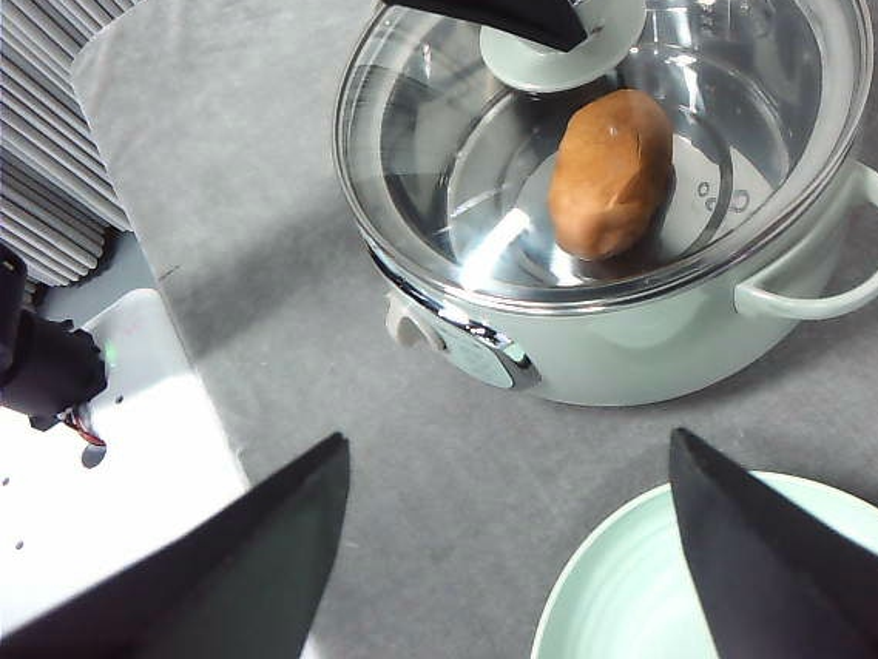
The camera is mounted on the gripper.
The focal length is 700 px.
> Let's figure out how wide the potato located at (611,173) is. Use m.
Close to 0.056 meters.
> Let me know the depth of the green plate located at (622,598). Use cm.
33.7 centimeters.
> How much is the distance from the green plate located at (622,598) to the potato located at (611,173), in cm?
~20.4 centimeters
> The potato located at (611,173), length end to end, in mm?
I'd say 89 millimeters.
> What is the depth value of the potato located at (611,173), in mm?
About 332 millimeters.
